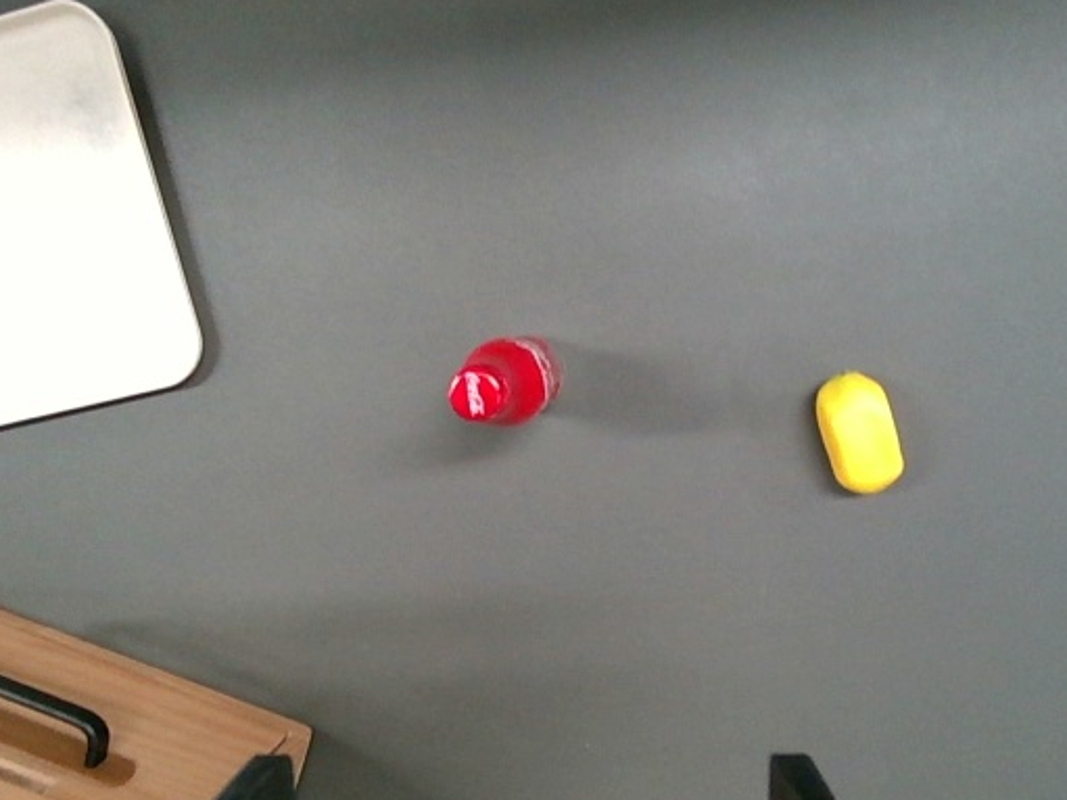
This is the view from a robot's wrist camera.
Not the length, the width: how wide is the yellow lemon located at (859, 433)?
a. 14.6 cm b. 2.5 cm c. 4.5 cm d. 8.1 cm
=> c
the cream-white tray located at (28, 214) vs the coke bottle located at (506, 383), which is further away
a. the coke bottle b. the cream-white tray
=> b
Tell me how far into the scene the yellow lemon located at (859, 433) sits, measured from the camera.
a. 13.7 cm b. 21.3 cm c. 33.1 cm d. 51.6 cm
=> d
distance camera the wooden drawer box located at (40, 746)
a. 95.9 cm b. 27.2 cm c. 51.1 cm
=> c
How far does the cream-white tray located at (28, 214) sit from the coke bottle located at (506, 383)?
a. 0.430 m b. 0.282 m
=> a
